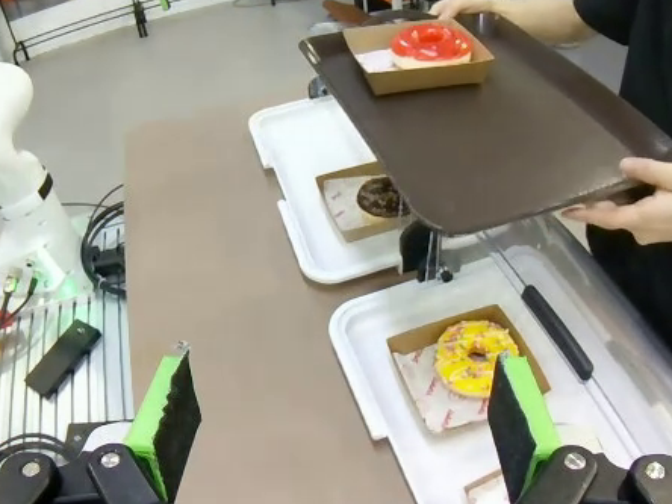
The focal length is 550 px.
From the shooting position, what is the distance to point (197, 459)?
555 millimetres

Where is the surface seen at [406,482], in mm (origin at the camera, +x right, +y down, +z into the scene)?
(72, 233, 521)

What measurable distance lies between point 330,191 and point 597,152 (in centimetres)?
43.1

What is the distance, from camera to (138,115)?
281.9cm

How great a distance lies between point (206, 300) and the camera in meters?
0.716

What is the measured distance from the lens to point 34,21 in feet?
11.970

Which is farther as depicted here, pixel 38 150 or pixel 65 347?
pixel 38 150

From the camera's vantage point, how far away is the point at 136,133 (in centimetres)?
104.6

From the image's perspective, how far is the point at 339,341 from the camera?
622mm

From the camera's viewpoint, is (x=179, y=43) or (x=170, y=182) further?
(x=179, y=43)

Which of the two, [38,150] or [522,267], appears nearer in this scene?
[522,267]

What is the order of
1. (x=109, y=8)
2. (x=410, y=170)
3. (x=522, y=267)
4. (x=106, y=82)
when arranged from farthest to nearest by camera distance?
(x=109, y=8) > (x=106, y=82) > (x=522, y=267) > (x=410, y=170)

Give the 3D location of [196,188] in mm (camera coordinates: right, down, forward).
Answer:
(-234, -106, 893)

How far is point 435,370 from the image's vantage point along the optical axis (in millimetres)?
604

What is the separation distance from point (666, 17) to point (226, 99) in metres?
2.603

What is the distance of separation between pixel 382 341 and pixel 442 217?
25.1 centimetres

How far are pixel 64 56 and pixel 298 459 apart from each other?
4.150 m

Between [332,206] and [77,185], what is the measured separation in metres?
2.030

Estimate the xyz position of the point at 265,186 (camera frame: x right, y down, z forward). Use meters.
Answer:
(-0.113, -0.104, 0.873)

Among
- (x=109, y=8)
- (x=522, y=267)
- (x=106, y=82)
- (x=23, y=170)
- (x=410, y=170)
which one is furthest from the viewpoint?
(x=109, y=8)

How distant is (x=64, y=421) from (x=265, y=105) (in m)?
0.695

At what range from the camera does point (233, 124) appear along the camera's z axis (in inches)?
40.37

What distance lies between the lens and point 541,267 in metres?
0.688
